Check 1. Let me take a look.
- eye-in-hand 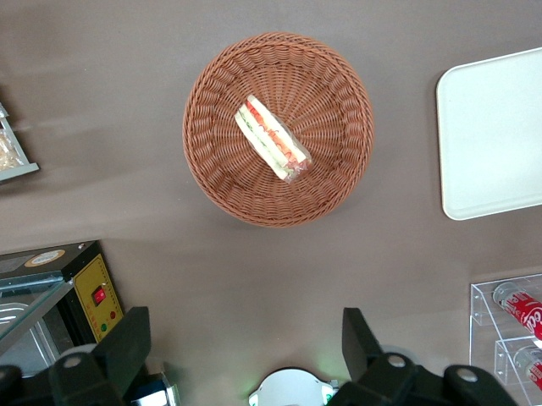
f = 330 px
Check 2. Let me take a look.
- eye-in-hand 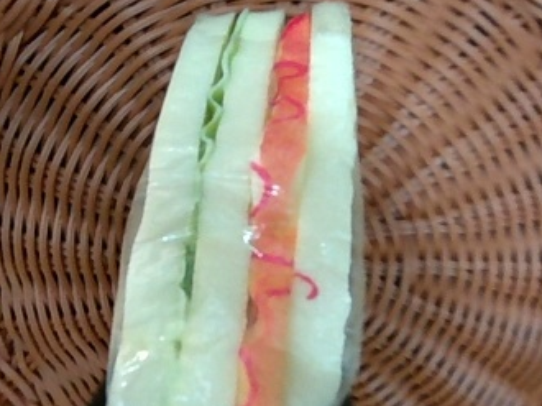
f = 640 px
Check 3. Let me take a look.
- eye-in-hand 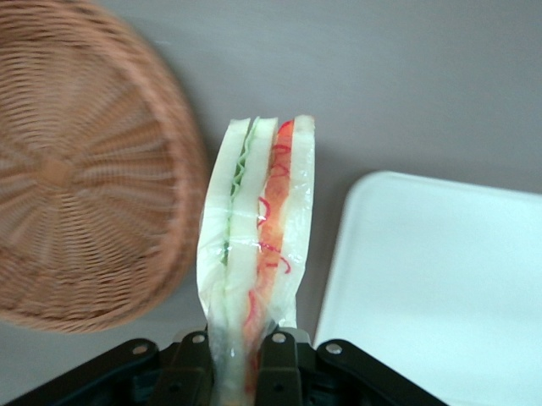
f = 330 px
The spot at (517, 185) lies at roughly 29.8 cm from the camera.
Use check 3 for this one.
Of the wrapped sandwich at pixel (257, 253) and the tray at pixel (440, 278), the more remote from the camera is the tray.
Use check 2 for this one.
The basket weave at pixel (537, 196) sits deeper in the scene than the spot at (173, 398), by 8.2 cm.
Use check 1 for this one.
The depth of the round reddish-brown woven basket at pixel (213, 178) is 54.6 cm.
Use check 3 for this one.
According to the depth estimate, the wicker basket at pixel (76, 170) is 30.2 cm from the camera.
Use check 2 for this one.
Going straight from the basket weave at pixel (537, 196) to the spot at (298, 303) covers 11.3 cm.
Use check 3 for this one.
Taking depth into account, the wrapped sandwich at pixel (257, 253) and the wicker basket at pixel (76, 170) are 25.2 cm apart.
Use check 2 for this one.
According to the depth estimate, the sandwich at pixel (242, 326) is 13.4 cm from the camera.
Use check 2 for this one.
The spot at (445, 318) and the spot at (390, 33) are 10.0 cm apart.
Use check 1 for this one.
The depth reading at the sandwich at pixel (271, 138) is 46.3 cm.
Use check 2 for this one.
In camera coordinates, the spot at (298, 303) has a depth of 13.6 cm.
